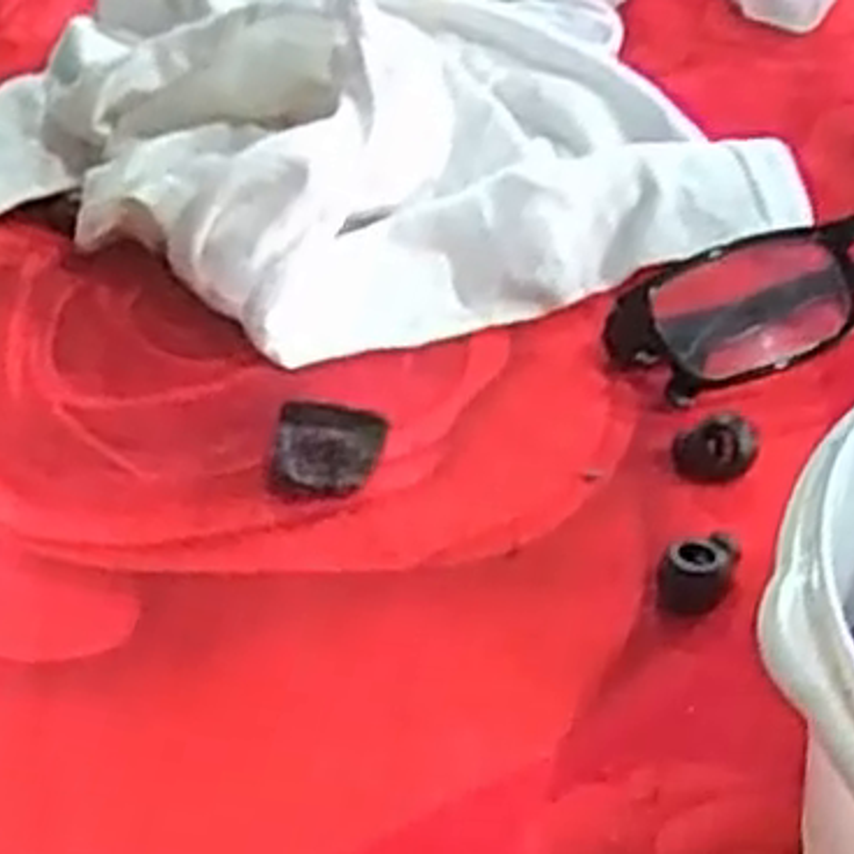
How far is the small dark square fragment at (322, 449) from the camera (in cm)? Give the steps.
Edge pixels: (271, 449), (384, 449)
Real size ≈ 2.6 cm
Size in the image = 384 - 271 = 113 px
Focal length ≈ 1600 px
Distance = focal length * real size / size in the image = 1600 * 2.6 / 113 = 36.8 cm
